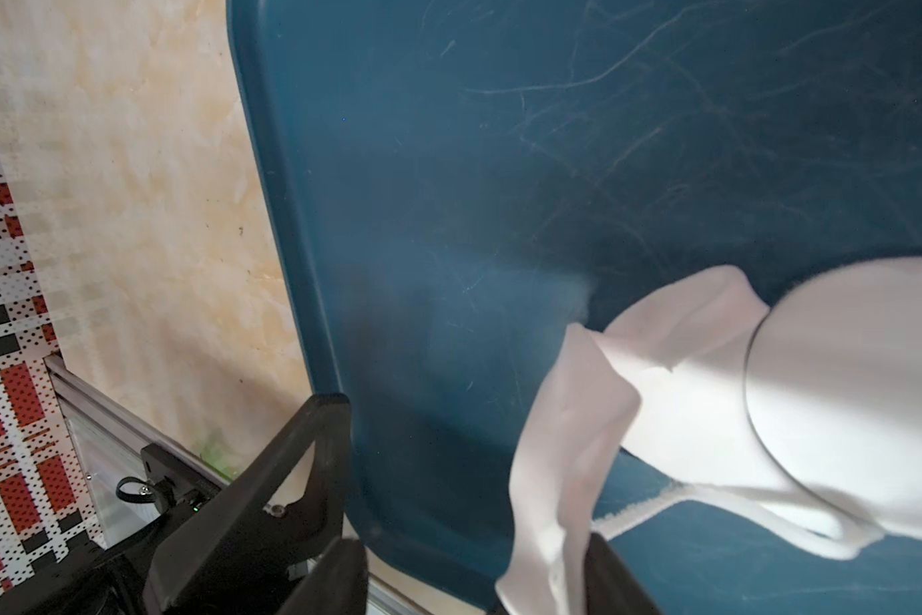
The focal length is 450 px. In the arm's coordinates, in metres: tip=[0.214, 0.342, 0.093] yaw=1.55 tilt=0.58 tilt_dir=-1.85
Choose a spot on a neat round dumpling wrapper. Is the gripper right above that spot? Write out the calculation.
Neat round dumpling wrapper: at (920, 394)
Going straight down, the gripper lands at: (582, 407)
Error right in the picture ≈ 0.079 m
Error up in the picture ≈ 0.029 m
Picture right, in the arm's axes = (cos(yaw), sin(yaw)) = (cos(1.55), sin(1.55)) = (0.021, 1.000)
Picture up, in the arm's axes = (-sin(yaw), cos(yaw)) = (-1.000, 0.021)
Move = error right · picture right + error up · picture up = 0.079 · (0.021, 1.000) + 0.029 · (-1.000, 0.021) = (-0.027, 0.080) m
New position = tip + move = (0.214, 0.342) + (-0.027, 0.080) = (0.187, 0.422) m
Distance to move = √((-0.027)² + 0.080²) = 0.084 m
Lined up (within 0.02 m)? 0.084 ≥ 0.02, so no
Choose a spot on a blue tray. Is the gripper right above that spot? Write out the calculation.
Blue tray: at (509, 131)
Going straight down, the gripper lands at: (582, 407)
Error right in the picture ≈ -0.030 m
Error up in the picture ≈ 0.085 m
Picture right, in the arm's axes = (cos(yaw), sin(yaw)) = (cos(1.55), sin(1.55)) = (0.021, 1.000)
Picture up, in the arm's axes = (-sin(yaw), cos(yaw)) = (-1.000, 0.021)
Move = error right · picture right + error up · picture up = -0.030 · (0.021, 1.000) + 0.085 · (-1.000, 0.021) = (-0.086, -0.028) m
New position = tip + move = (0.214, 0.342) + (-0.086, -0.028) = (0.128, 0.314) m
Distance to move = √((-0.086)² + (-0.028)²) = 0.090 m
Lined up (within 0.02 m)? 0.090 ≥ 0.02, so no
